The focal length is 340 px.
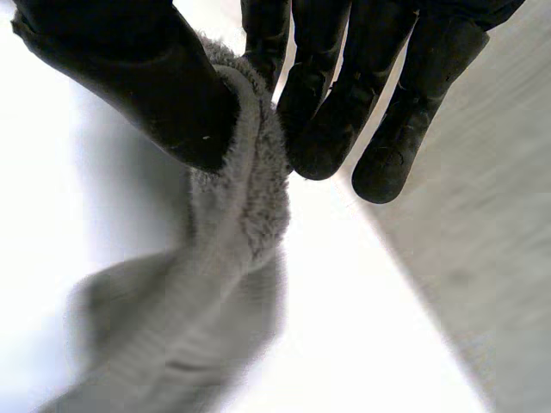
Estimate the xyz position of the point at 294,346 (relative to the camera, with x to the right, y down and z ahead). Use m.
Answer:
(0.024, 0.154, 0.364)

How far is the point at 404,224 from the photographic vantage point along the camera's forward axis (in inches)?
23.19

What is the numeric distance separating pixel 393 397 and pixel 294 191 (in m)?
0.301

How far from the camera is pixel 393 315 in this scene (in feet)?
1.598

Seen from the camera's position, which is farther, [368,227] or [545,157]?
[368,227]

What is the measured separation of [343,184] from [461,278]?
25.2 centimetres

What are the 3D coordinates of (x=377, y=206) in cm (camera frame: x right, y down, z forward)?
(19.4, 0.4, 62.6)

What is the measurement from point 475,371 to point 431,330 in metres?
0.079

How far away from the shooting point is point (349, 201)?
62.1 cm

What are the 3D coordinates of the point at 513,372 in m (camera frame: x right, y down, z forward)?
(0.336, 0.235, 0.469)

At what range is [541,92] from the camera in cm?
47.0

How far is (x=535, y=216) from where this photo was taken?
464mm

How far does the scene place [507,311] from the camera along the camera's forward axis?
18.84 inches

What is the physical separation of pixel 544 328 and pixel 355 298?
0.833 feet

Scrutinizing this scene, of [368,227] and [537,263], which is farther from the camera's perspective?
[368,227]

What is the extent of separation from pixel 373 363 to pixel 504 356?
0.713 ft

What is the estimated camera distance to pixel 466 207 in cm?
52.4

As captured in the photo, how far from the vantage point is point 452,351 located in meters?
0.519

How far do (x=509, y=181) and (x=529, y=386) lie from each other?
282 millimetres

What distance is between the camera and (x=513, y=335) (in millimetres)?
472
